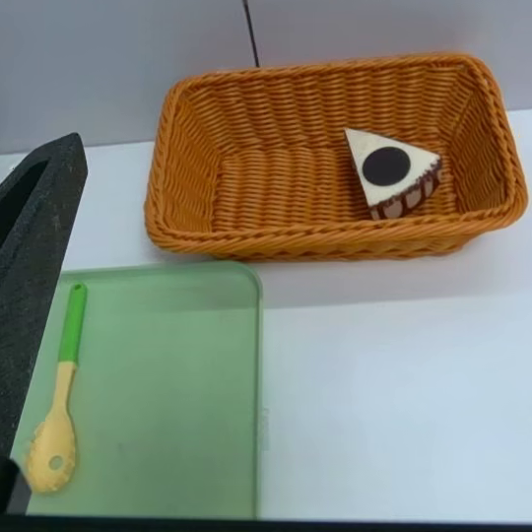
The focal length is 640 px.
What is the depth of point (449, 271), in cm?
54.3
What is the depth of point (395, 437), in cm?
46.1
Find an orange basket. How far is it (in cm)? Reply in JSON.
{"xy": [254, 190], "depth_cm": 61.5}
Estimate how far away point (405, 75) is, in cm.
59.2
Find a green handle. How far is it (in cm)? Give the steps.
Location: (71, 336)
Opposite edges: (67, 361), (79, 283)
Size in the image = sqrt((79 - 67)^2 + (361 - 283)^2) = 79 px
True size ≈ 7.0 cm
Depth = focal length * true size / size in the image = 640 * 7.0 / 79 = 56.7 cm
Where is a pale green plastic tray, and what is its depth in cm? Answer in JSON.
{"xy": [163, 402], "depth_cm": 49.9}
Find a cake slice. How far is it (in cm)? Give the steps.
Location: (399, 168)
Opposite edges: (359, 176), (436, 153)
Size in the image = sqrt((436 - 359)^2 + (176 - 153)^2) = 80 px
True size ≈ 6.7 cm
Depth = focal length * true size / size in the image = 640 * 6.7 / 80 = 53.6 cm
